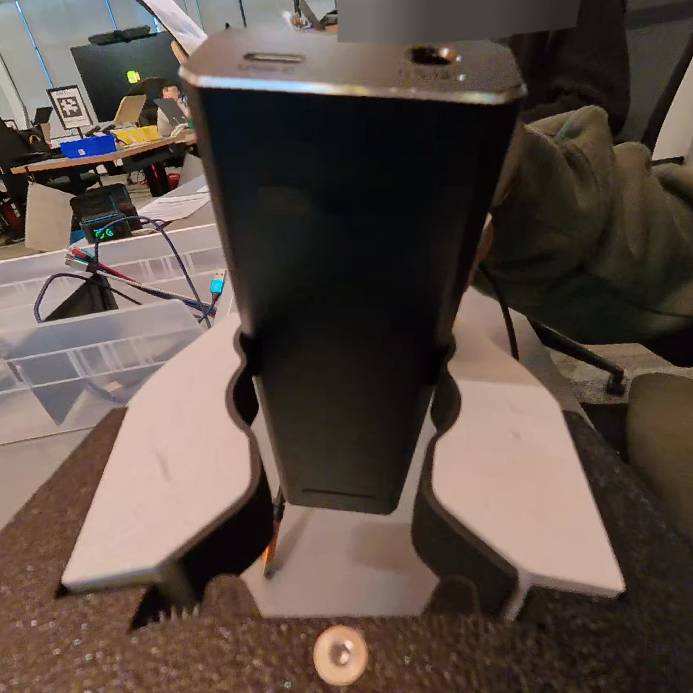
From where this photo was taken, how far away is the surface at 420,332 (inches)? It's roughly 3.8 inches from the lens.
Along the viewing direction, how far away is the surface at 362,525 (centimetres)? Depth: 24.5 centimetres.
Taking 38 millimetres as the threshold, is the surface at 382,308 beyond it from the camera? Yep.
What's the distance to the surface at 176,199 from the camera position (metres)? It's 1.146 metres away.
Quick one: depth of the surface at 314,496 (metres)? Somewhere near 0.149 metres.
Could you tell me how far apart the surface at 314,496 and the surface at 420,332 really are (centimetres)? Looks like 8.0 centimetres.
